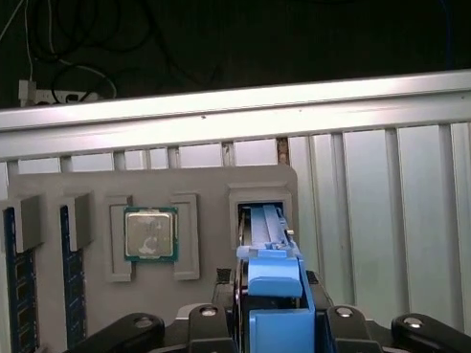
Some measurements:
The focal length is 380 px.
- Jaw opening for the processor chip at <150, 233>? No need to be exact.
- Just about 4 centimeters.
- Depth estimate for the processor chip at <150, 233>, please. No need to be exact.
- The processor chip at <150, 233> sits about 26 centimeters away.
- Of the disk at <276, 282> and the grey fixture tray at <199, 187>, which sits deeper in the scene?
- The grey fixture tray is the farther one.
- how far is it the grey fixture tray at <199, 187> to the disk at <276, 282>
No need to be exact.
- That's roughly 16 centimeters.
